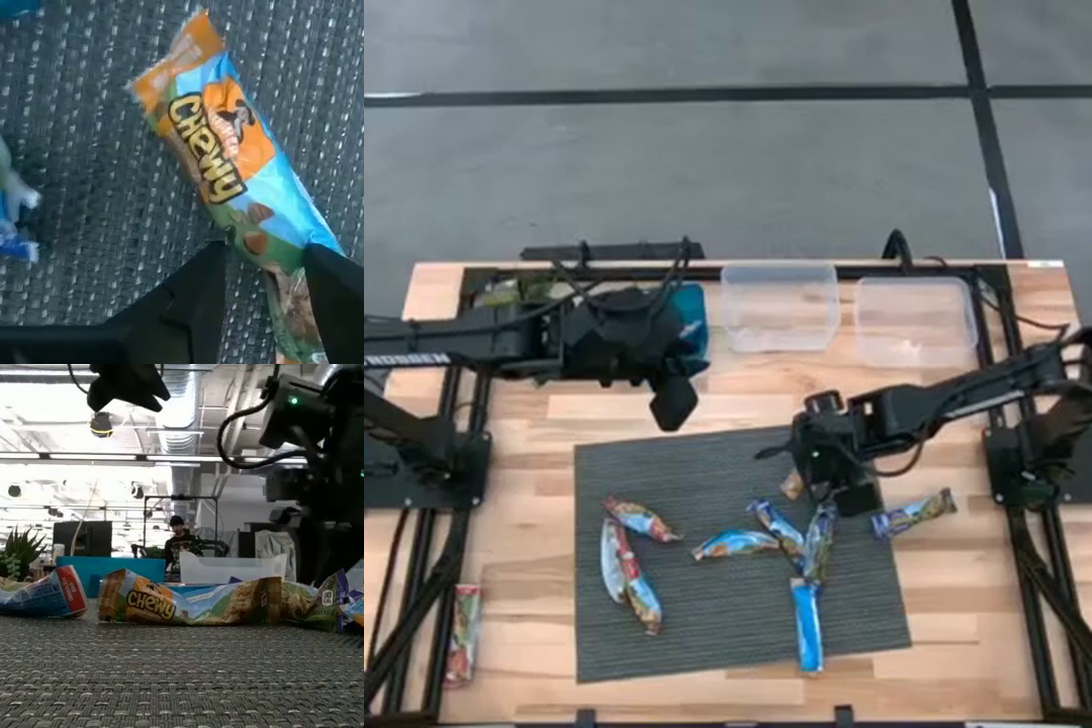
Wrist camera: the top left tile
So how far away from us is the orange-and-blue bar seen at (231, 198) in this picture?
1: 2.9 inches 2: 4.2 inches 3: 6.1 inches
2: 4.2 inches
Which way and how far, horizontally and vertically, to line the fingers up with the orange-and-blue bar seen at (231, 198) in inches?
Left: 0.5 inches / up: 0.7 inches.
